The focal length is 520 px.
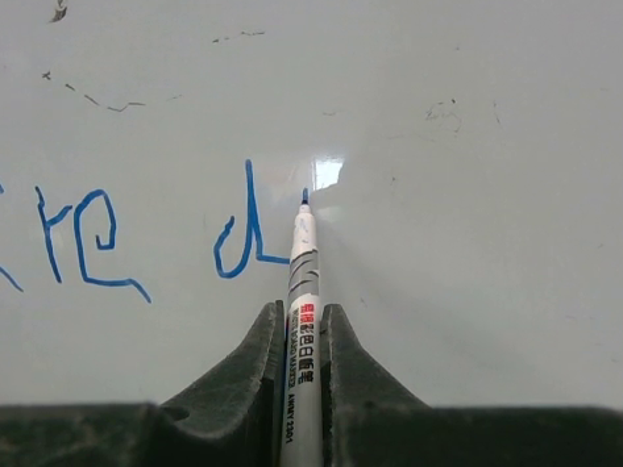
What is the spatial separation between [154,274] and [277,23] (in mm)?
118

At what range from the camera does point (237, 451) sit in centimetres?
6.2

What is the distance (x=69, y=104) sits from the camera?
0.208 metres

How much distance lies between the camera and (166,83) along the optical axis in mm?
196

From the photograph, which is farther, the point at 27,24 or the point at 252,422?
the point at 27,24

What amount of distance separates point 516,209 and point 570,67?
50mm

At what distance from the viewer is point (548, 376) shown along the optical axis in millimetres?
206

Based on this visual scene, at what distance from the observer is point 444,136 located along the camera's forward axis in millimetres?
180

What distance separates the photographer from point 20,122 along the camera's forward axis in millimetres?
216

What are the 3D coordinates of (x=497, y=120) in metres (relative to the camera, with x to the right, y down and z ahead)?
(0.063, -0.039, 0.174)

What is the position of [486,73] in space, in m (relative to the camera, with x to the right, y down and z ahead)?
(0.058, -0.053, 0.170)

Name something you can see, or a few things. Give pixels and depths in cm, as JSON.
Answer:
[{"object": "whiteboard", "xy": [498, 128], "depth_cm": 17.5}, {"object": "white marker", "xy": [300, 275], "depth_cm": 16.1}]

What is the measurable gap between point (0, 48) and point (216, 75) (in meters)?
0.089

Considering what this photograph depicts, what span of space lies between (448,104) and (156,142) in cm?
11.2

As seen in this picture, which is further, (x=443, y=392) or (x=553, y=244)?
(x=443, y=392)

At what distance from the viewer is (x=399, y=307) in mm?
209

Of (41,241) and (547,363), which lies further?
(41,241)

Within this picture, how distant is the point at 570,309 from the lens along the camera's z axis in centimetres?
19.3
